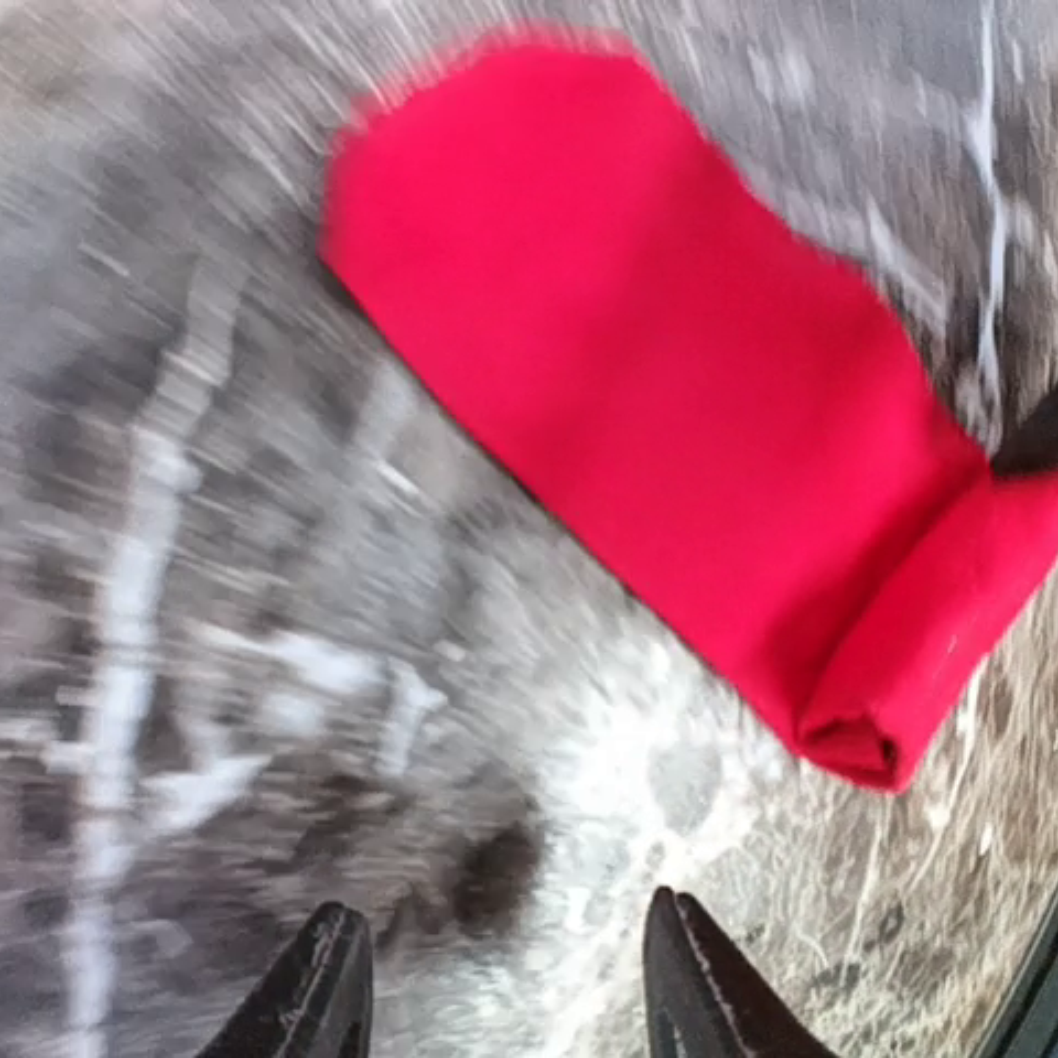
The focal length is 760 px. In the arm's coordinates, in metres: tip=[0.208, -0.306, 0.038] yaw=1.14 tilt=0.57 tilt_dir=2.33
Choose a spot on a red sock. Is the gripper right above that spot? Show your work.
Red sock: pixel (697, 386)
Going straight down, the gripper lands at: (465, 861)
Error right in the picture ~ 0.040 m
Error up in the picture ~ 0.080 m
Picture right, in the arm's axes = (cos(yaw), sin(yaw)) = (cos(1.14), sin(1.14)) = (0.418, 0.909)
Picture up, in the arm's axes = (-sin(yaw), cos(yaw)) = (-0.909, 0.418)
Move = error right * picture right + error up * picture up = 0.040 * (0.418, 0.909) + 0.080 * (-0.909, 0.418) = (-0.056, 0.070) m
Goal = tip + move = (0.208, -0.306) + (-0.056, 0.070) = (0.152, -0.236) m
Length of the move = sqrt((-0.056)**2 + 0.070**2) = 0.090 m
Lined up (within 0.02 m)? 0.090 >= 0.02, so no
